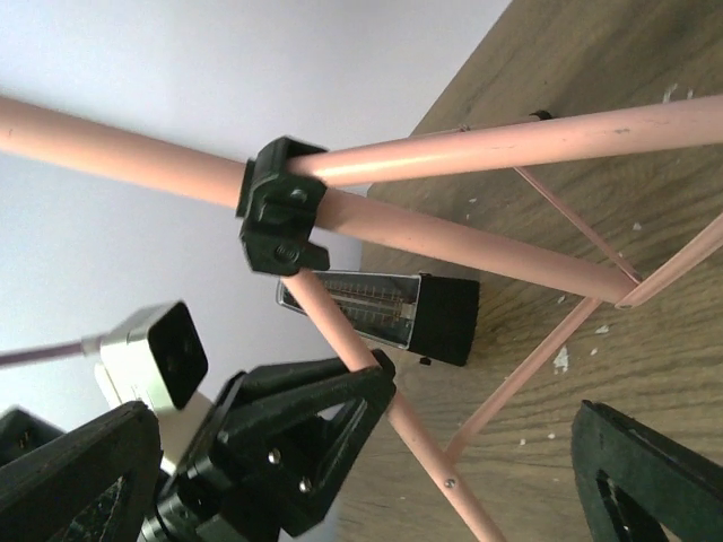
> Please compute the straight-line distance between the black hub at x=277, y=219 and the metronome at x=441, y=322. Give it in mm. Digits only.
318
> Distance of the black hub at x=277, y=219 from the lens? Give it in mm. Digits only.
165
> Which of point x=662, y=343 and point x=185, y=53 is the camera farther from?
point x=185, y=53
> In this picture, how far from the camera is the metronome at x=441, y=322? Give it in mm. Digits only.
453
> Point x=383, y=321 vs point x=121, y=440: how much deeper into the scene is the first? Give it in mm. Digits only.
376
